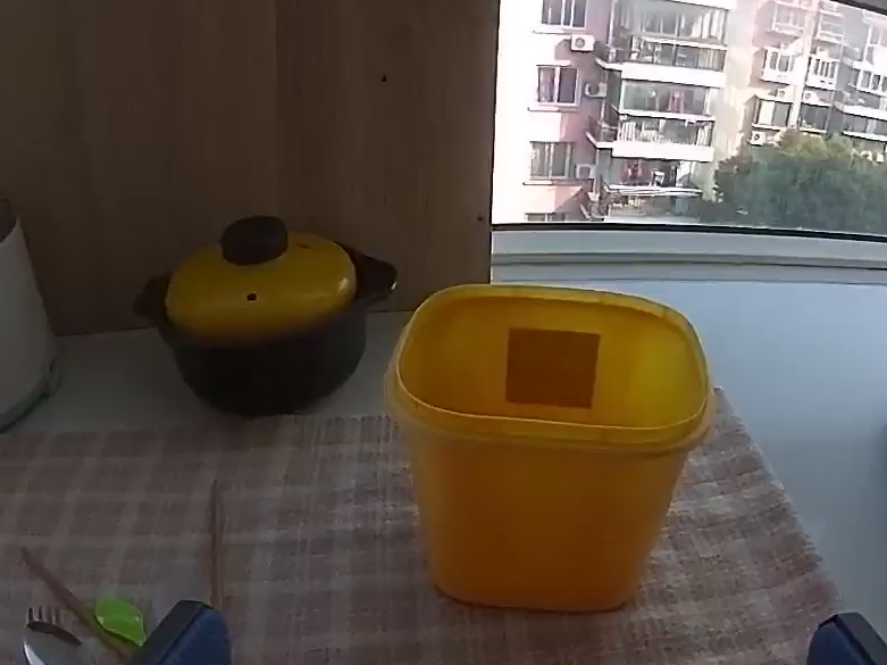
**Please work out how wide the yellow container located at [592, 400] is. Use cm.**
11.7 cm

